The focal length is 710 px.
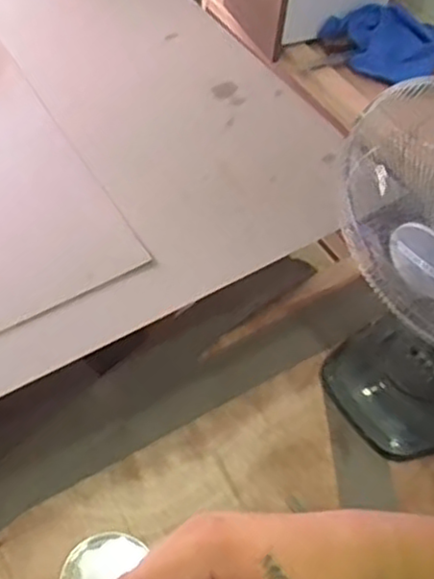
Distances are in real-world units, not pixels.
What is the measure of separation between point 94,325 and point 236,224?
0.286 meters

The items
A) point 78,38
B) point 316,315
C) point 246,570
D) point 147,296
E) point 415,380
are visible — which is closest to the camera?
point 246,570

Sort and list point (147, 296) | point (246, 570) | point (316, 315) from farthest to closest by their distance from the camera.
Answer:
point (316, 315) → point (147, 296) → point (246, 570)

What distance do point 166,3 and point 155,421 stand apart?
87.1cm

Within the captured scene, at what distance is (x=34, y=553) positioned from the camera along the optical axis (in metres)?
1.098

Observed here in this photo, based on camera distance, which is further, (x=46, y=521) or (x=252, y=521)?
(x=46, y=521)

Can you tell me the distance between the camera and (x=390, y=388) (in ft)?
3.861

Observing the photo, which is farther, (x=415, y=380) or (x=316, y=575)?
(x=415, y=380)

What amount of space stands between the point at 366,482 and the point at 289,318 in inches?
13.24

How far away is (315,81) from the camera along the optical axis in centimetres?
165.8

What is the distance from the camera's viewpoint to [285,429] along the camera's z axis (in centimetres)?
121.3

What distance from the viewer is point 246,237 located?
114.1 centimetres

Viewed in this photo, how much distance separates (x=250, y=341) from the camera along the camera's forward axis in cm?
132.7

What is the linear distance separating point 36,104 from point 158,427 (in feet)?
2.133

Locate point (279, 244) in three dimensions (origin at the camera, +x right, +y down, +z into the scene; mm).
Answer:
(98, -71, 1129)

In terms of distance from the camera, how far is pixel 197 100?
1328 mm

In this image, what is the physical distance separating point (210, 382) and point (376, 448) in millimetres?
307

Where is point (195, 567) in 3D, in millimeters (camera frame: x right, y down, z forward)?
(-10, 130, 333)

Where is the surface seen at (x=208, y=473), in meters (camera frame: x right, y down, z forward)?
(-0.014, 0.301, 1.170)

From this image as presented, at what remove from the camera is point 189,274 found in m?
1.090

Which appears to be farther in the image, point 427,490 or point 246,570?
point 427,490

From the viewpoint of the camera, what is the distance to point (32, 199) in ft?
3.887

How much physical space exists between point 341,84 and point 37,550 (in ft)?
3.804
